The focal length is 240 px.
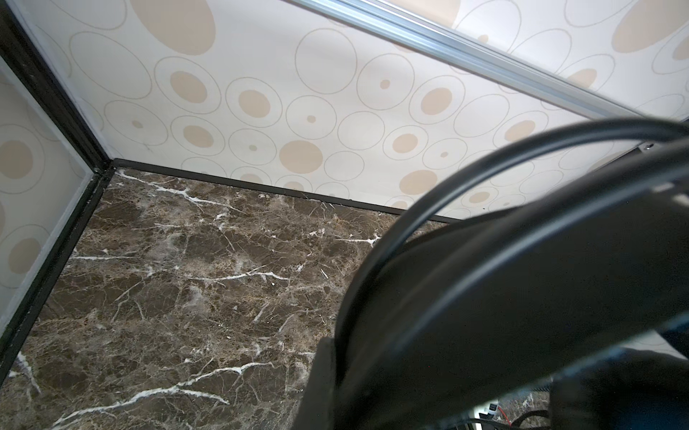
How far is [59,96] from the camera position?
41.3 centimetres

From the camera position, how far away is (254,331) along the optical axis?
47.4 centimetres

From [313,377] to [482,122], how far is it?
583 millimetres

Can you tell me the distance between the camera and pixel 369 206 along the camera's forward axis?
2.345 ft

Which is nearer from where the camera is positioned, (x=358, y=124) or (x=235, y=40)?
(x=235, y=40)

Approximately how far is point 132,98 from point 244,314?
0.432m

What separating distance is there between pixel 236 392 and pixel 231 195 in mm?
382

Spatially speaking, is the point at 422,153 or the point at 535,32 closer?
the point at 535,32

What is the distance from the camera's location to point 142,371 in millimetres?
396

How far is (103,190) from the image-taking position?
20.14 inches

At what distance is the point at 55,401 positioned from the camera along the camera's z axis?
352 millimetres

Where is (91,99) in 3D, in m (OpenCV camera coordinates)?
(-0.455, -0.196, 0.438)

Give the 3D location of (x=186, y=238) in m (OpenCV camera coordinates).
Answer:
(-0.327, 0.048, 0.510)

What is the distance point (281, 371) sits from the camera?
0.458 meters

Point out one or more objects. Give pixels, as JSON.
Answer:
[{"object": "black band", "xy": [522, 279]}]

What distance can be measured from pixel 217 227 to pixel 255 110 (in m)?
0.252

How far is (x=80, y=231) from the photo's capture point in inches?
18.11

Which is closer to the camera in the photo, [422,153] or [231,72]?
[231,72]
